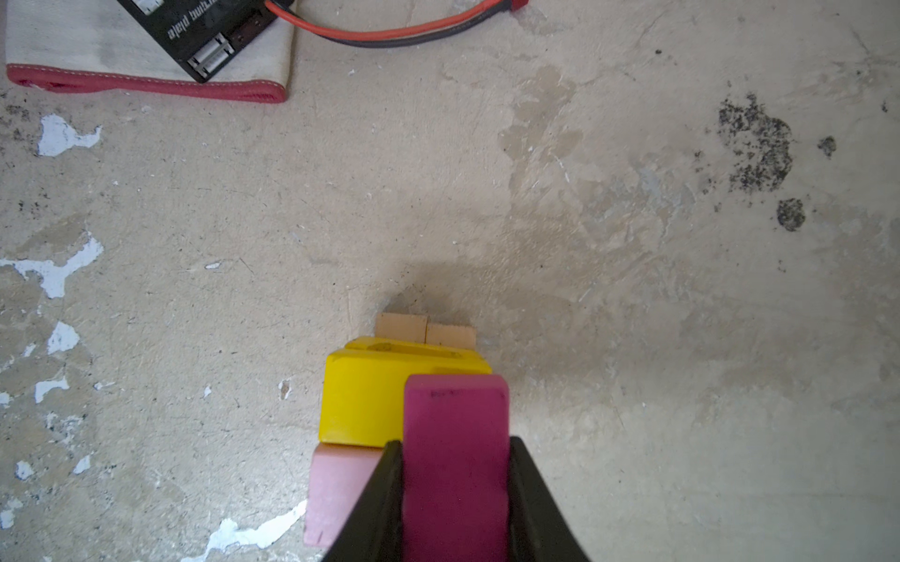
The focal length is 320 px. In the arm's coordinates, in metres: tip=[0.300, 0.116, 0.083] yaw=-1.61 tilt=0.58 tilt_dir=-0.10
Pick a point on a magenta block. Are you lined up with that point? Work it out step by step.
Magenta block: at (455, 413)
Spot straight below the gripper: (445, 460)
Gap right in the image ≈ 0.002 m
Gap up in the image ≈ 0.015 m
Image right, in the arm's axes = (cos(yaw), sin(yaw)) = (cos(-1.61), sin(-1.61)) = (-0.039, -0.999)
Image up, in the arm's axes = (-sin(yaw), cos(yaw)) = (0.999, -0.039)
Move = gap right × image right + gap up × image up = 0.002 × (-0.039, -0.999) + 0.015 × (0.999, -0.039) = (0.015, -0.003) m
Goal = tip + move = (0.300, 0.116) + (0.015, -0.003) = (0.315, 0.113) m
Length of the move = √(0.015² + (-0.003)²) = 0.015 m
Lined up (within 0.02 m)? 0.015 < 0.02, so yes
